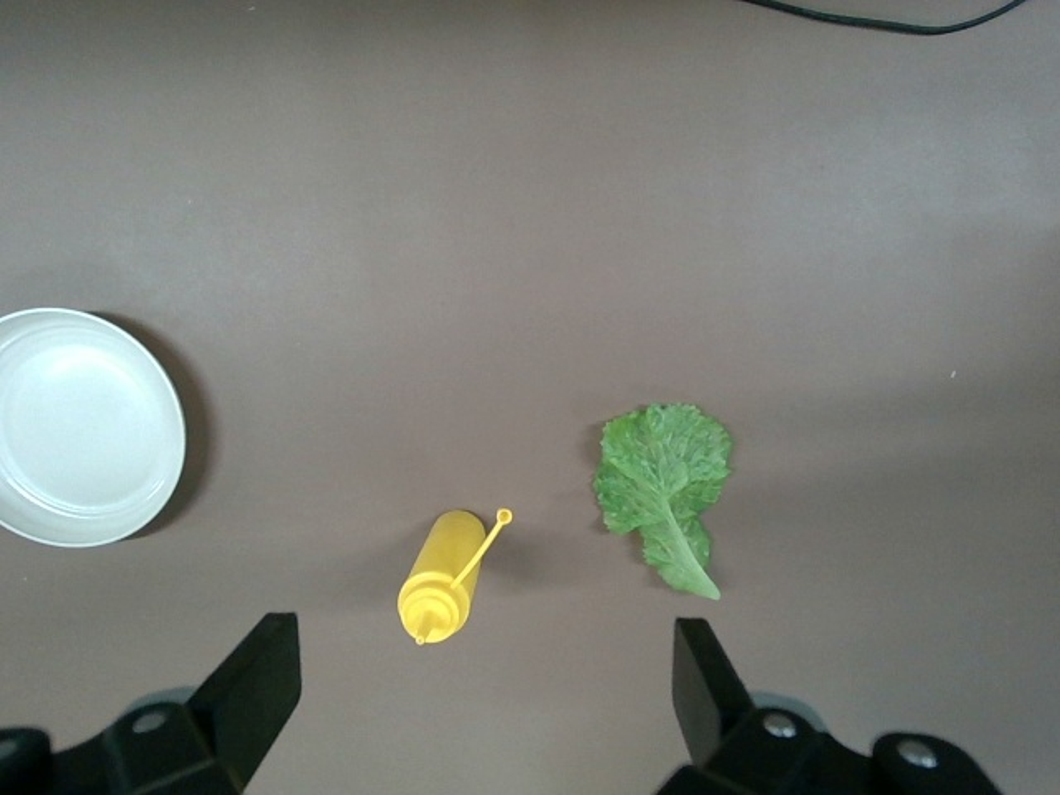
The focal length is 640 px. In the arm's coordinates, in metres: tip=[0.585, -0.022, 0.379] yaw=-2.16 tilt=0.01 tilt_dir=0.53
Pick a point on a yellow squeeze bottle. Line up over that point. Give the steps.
Yellow squeeze bottle: pixel (436, 595)
Going straight down, the gripper lands at: (520, 420)
Gap right in the image ≈ -0.053 m
Gap up in the image ≈ -0.092 m
Image right, in the arm's axes = (cos(yaw), sin(yaw)) = (cos(-2.16), sin(-2.16)) = (-0.556, -0.831)
Image up, in the arm's axes = (-sin(yaw), cos(yaw)) = (0.831, -0.556)
Move = gap right × image right + gap up × image up = -0.053 × (-0.556, -0.831) + (-0.092) × (0.831, -0.556) = (-0.047, 0.095) m
Target = tip + move = (0.585, -0.022) + (-0.047, 0.095) = (0.538, 0.073) m
Length of the move = √((-0.047)² + 0.095²) = 0.106 m
Lined up to begin with (within 0.02 m)? 0.106 ≥ 0.02, so no
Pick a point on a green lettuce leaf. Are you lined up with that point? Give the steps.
Green lettuce leaf: pixel (664, 464)
Going straight down, the gripper lands at: (520, 420)
Gap right in the image ≈ 0.120 m
Gap up in the image ≈ -0.037 m
Image right, in the arm's axes = (cos(yaw), sin(yaw)) = (cos(-2.16), sin(-2.16)) = (-0.556, -0.831)
Image up, in the arm's axes = (-sin(yaw), cos(yaw)) = (0.831, -0.556)
Move = gap right × image right + gap up × image up = 0.120 × (-0.556, -0.831) + (-0.037) × (0.831, -0.556) = (-0.097, -0.079) m
Target = tip + move = (0.585, -0.022) + (-0.097, -0.079) = (0.488, -0.101) m
Length of the move = √((-0.097)² + (-0.079)²) = 0.125 m
Lined up (within 0.02 m)? 0.125 ≥ 0.02, so no
